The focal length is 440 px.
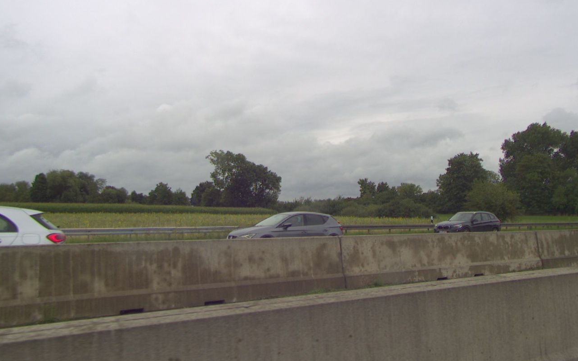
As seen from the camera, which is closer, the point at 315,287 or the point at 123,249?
the point at 123,249

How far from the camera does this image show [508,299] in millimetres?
3445

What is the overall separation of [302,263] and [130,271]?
9.09 feet

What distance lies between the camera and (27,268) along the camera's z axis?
5.05 m

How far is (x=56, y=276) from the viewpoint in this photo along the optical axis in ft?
17.1

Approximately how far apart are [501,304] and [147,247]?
434 cm

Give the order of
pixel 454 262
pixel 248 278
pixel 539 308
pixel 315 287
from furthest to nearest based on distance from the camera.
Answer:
pixel 454 262 → pixel 315 287 → pixel 248 278 → pixel 539 308

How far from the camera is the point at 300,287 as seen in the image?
22.9ft

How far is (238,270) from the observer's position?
6.53 m

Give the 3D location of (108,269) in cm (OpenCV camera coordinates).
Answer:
(-236, 111, 560)

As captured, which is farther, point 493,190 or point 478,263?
point 493,190

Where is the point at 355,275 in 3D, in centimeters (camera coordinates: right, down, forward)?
(114, 158, 767)

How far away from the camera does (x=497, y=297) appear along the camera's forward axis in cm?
339

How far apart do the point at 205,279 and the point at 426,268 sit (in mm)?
4604

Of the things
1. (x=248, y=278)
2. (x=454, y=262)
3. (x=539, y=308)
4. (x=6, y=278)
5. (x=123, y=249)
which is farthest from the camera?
(x=454, y=262)

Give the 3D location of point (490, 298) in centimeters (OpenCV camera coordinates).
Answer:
(150, 85, 335)

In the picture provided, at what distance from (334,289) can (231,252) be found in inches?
72.1

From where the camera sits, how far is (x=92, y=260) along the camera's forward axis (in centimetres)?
551

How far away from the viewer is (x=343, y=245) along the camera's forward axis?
7.72m

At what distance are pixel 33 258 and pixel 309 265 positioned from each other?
4.01 metres

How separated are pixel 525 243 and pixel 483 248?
1.57 meters

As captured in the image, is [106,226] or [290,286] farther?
[106,226]

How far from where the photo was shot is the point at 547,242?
1126 cm
